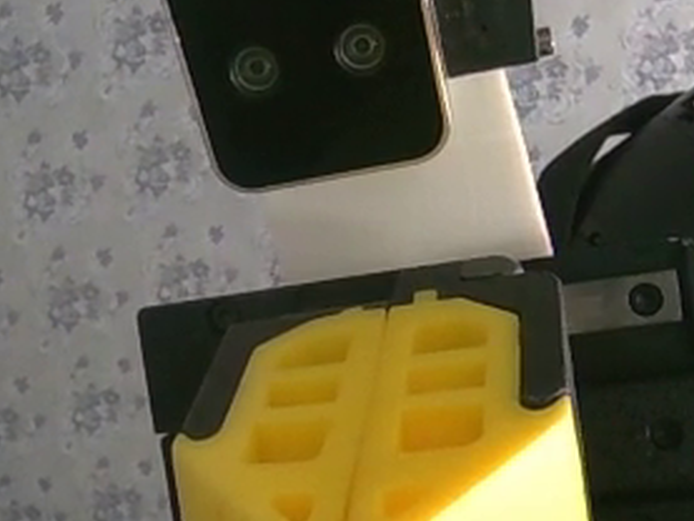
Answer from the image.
range to point <61, 494> ... 78.3 cm
nearer to lens (point <359, 392> / point <224, 83>) ... point <359, 392>
point <48, 314> or point <271, 73> in front ... point <271, 73>
measured depth of point <585, 259> ... 18.1 cm
distance from camera to point <266, 296> ... 17.8 cm
